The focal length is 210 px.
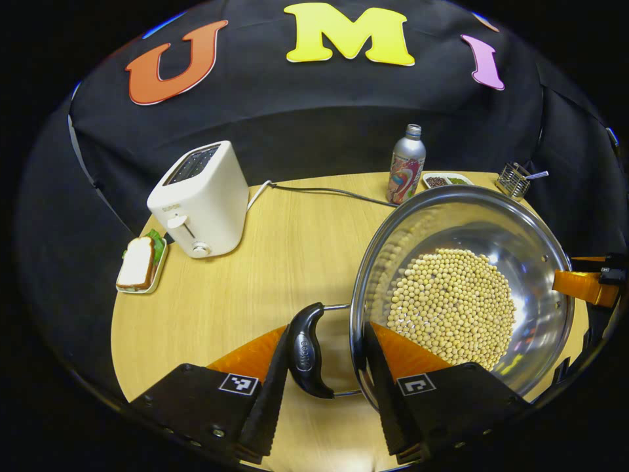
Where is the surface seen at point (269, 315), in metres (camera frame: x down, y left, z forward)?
(0.129, 0.067, 0.277)

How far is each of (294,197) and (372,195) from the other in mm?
169

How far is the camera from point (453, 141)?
499mm

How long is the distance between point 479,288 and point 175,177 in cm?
47.4

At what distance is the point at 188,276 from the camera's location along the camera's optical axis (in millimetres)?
327

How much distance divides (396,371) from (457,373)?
0.097 feet

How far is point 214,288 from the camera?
312mm

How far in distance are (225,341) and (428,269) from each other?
0.290m

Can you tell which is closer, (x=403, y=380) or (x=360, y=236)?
(x=403, y=380)

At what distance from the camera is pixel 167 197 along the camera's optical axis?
0.810ft

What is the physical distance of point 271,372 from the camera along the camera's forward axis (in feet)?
0.266

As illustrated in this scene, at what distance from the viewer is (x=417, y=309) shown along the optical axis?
6.69 inches

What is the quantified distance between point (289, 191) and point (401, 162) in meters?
0.254

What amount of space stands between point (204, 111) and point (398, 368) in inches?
22.58

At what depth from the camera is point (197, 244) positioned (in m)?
0.312

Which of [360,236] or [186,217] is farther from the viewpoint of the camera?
[360,236]

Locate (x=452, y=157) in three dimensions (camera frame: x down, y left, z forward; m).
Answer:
(-0.306, -0.457, 0.549)

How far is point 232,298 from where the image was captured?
30.0cm

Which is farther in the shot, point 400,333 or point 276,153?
point 276,153

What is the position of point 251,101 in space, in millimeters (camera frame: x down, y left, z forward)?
(-345, 150, 367)

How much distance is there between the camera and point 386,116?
1.438ft

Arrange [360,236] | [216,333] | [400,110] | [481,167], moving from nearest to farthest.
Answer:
[216,333], [360,236], [400,110], [481,167]

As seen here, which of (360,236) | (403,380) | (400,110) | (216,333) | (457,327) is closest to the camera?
(403,380)
